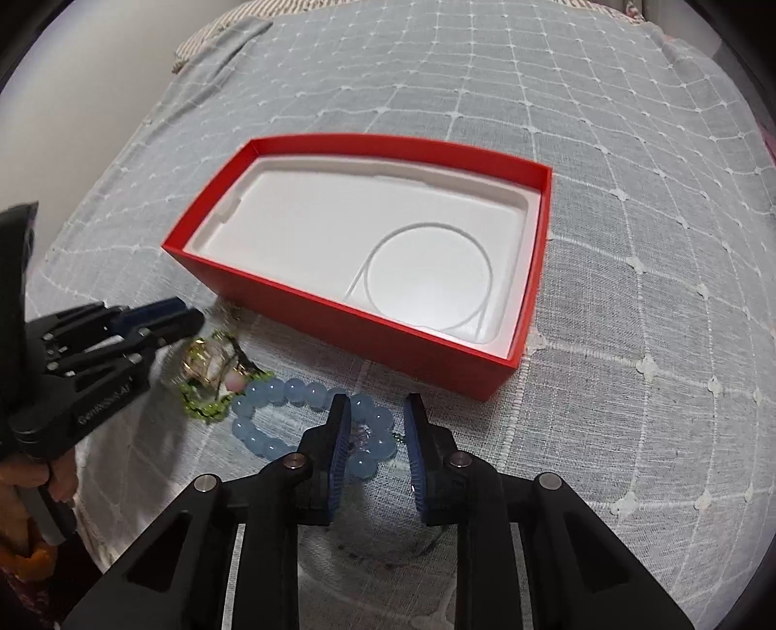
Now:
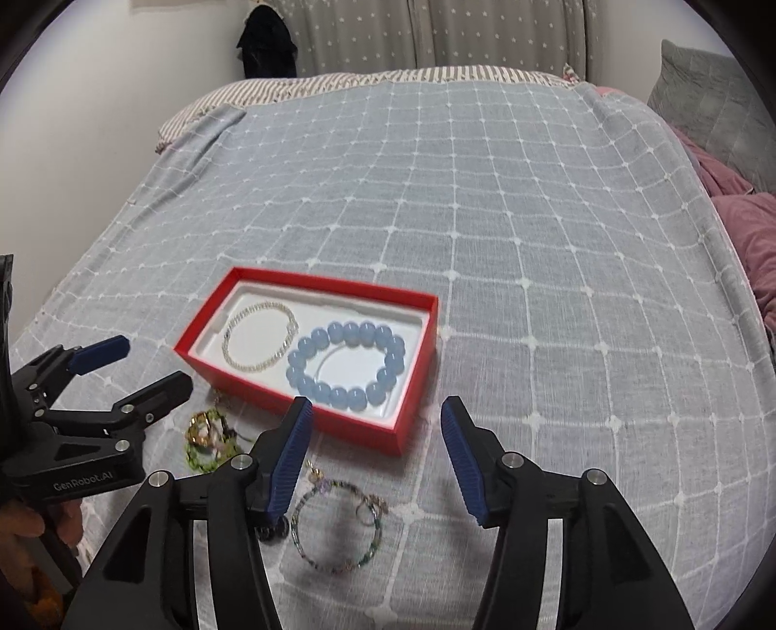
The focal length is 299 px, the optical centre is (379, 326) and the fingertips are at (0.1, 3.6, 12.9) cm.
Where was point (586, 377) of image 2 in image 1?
[691, 322]
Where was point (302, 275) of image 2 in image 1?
[346, 136]
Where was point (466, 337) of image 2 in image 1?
[566, 242]
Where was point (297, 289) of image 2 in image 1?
[337, 157]
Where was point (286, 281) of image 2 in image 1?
[322, 149]
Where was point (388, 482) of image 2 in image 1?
[464, 441]
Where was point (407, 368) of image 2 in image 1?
[511, 270]
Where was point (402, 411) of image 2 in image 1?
[518, 330]
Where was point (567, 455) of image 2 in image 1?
[675, 418]
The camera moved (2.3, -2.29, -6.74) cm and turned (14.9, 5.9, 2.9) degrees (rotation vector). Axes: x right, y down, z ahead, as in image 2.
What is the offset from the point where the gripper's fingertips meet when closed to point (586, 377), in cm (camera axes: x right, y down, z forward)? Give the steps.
Same point in image 1: (691, 322)
Lens distortion: too large to triangulate
Estimated depth ≈ 19.7 cm
Right of the camera ≈ 16.7 cm
Down from the camera ≈ 4.2 cm
From the fingertips = (right, down, depth) − fingertips = (16.7, 4.2, 19.7) − (0.1, 3.6, 12.9) = (16.6, 0.6, 6.8) cm
If I closed now, would that point be between the fingertips? no
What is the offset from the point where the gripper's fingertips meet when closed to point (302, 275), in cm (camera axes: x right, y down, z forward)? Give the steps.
Same point in image 1: (346, 136)
Lens distortion: too large to triangulate
Estimated depth ≈ 22.2 cm
Right of the camera ≈ -5.9 cm
Down from the camera ≈ -3.8 cm
From the fingertips = (right, down, depth) − fingertips = (-5.9, -3.8, 22.2) − (0.1, 3.6, 12.9) = (-6.0, -7.4, 9.3) cm
If I closed now, would that point be between the fingertips? no
